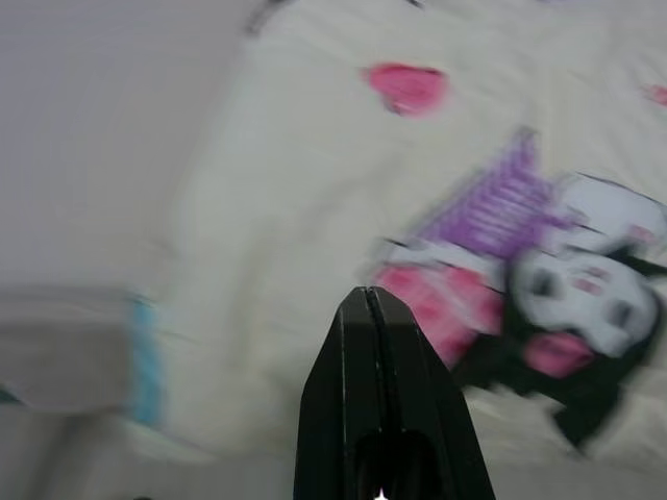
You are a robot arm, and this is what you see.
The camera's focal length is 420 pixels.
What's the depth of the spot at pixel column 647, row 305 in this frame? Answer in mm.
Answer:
roughly 244 mm
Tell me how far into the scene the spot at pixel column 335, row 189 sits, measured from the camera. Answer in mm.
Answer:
roughly 260 mm
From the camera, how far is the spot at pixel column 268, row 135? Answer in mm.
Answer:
roughly 278 mm
